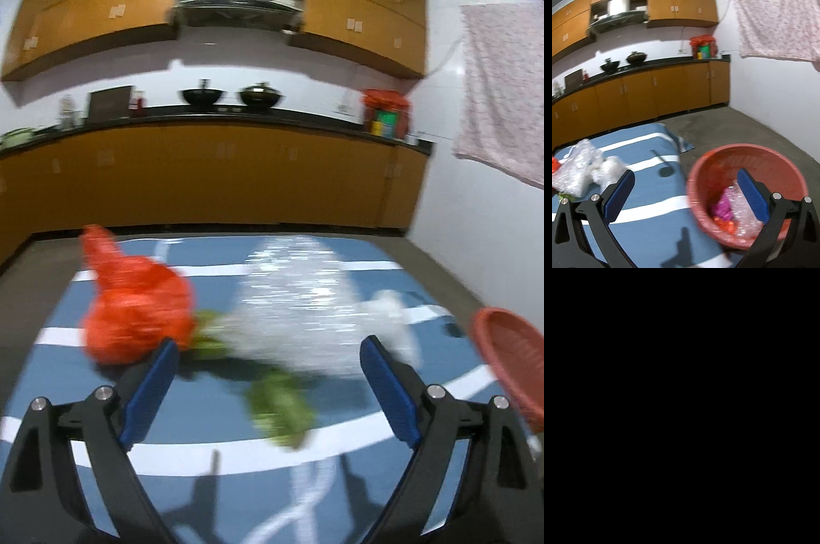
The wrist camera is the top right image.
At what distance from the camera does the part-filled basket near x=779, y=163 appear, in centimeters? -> The camera is 27.2cm from the part-filled basket near x=779, y=163.
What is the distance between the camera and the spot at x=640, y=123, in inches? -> 66.6in.
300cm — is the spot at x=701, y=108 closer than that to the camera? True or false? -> True.
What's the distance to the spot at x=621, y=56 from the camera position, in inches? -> That's 61.0in.
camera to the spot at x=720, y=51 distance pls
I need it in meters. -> Close to 1.739m.
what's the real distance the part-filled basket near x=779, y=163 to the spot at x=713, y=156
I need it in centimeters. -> Close to 19.2cm.
